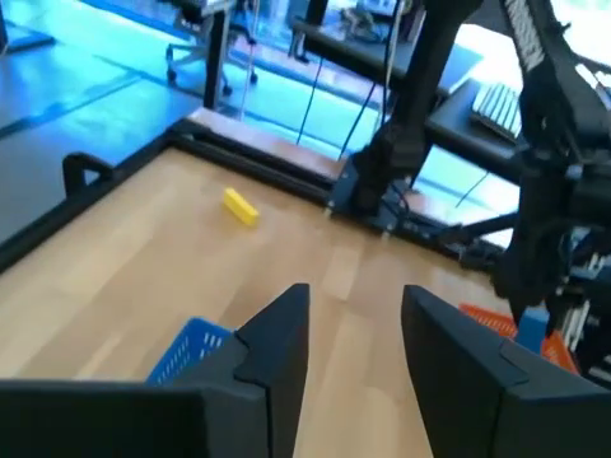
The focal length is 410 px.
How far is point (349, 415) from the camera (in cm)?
46.1
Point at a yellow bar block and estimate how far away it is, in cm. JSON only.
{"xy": [243, 210], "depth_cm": 65.0}
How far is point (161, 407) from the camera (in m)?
0.034
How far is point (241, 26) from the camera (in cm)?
277.2
